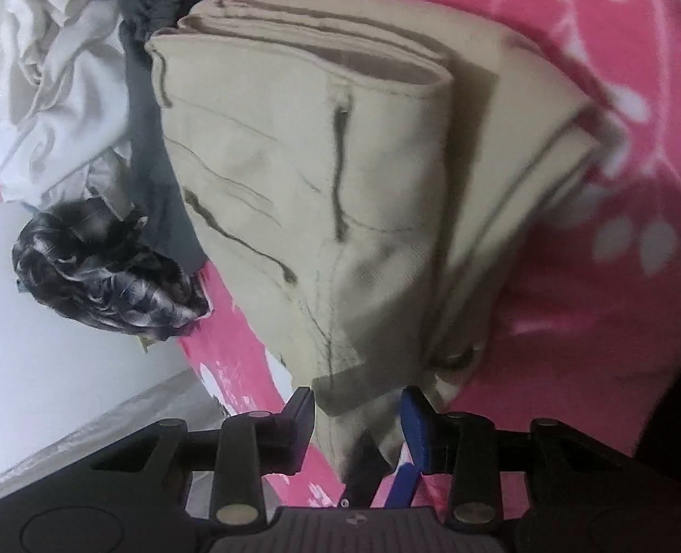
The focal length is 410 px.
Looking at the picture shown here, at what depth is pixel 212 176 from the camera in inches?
7.86

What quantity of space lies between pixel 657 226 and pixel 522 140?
0.050m

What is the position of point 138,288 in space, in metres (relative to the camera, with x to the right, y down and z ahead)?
(-0.257, 0.012, 0.471)

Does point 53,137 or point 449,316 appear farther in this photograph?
point 53,137

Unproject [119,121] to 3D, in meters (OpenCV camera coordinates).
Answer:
(-0.231, -0.164, 0.357)

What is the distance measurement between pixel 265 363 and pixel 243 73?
30.3cm

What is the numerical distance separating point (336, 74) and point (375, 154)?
0.077 ft

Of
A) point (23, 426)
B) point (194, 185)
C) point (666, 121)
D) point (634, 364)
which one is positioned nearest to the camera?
point (666, 121)

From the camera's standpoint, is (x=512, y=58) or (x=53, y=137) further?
(x=53, y=137)

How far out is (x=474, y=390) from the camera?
0.560ft

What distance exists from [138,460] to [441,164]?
100 mm

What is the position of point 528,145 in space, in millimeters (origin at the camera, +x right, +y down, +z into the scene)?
(44, -32, 85)

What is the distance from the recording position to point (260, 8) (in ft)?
0.467

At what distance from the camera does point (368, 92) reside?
90 mm

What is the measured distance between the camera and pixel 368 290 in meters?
0.121

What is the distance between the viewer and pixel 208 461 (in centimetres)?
8.2

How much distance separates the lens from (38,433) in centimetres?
110.9

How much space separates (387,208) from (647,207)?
7.6cm

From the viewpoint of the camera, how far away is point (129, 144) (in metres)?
0.389

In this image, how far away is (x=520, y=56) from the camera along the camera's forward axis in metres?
0.082

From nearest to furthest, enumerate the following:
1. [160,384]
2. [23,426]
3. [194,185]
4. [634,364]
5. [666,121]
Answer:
[666,121], [634,364], [194,185], [23,426], [160,384]

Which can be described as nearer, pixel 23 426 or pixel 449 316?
pixel 449 316

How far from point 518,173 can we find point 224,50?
0.399 feet
